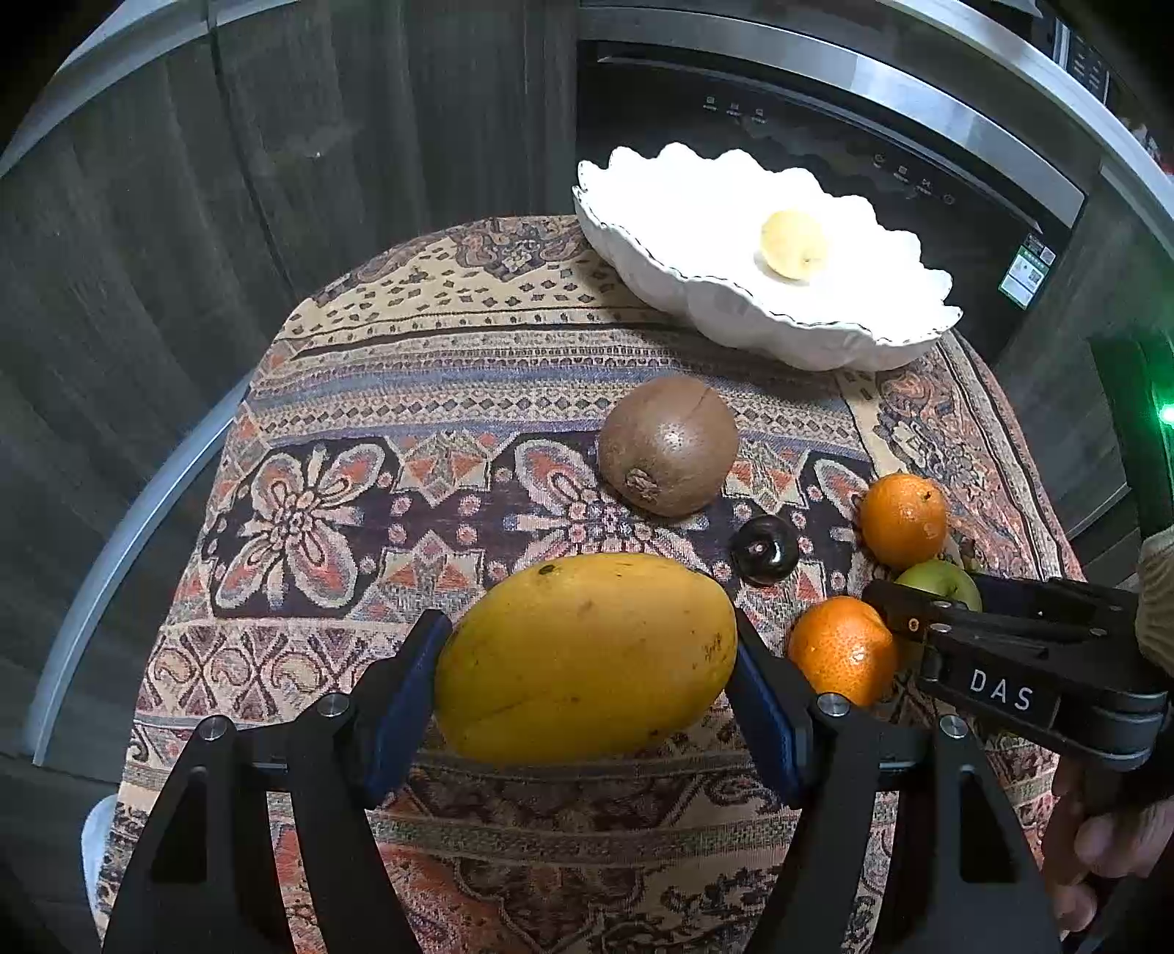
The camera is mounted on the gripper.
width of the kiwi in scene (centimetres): 5.4
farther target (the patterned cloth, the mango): patterned cloth
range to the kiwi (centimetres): 16.7
